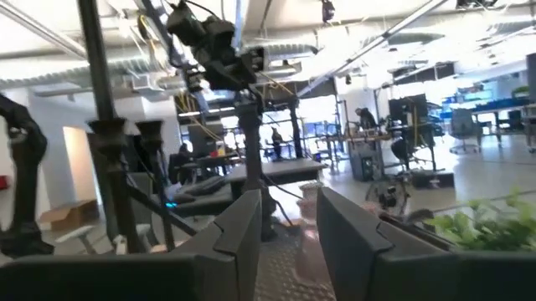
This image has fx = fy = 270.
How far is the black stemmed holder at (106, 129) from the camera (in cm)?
69.9
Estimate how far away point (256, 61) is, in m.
0.60
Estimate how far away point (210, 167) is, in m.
3.77
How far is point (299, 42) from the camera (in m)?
4.46
